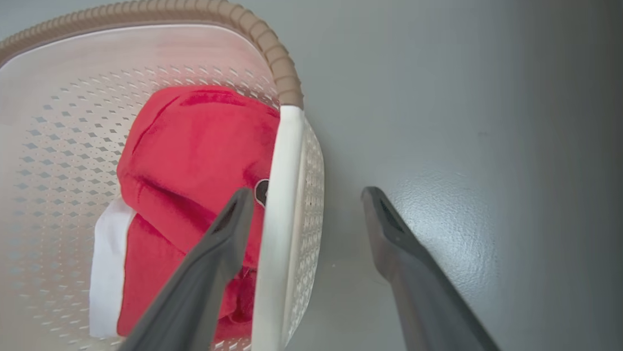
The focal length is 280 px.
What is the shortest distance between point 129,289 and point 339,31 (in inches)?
11.17

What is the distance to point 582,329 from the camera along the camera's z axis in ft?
0.613

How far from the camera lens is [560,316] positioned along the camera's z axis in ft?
0.629

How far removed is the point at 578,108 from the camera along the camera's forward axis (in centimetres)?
20.6

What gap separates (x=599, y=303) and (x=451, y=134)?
0.151 m

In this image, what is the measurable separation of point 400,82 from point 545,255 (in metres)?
0.172

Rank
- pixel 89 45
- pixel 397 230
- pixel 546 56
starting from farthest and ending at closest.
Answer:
pixel 546 56, pixel 89 45, pixel 397 230

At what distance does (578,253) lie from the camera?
0.193m

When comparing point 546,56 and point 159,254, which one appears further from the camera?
point 546,56

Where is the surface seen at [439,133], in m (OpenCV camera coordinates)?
(0.106, -0.035, 0.233)

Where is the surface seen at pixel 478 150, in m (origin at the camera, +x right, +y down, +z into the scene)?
(0.132, -0.019, 0.223)

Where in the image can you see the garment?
(190, 158)

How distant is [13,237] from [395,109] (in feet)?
1.073

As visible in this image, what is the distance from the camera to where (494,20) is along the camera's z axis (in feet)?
0.765

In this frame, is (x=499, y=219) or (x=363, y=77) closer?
(x=499, y=219)

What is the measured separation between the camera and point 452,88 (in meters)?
0.236

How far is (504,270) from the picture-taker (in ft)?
0.676

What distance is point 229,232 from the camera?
8.3 centimetres
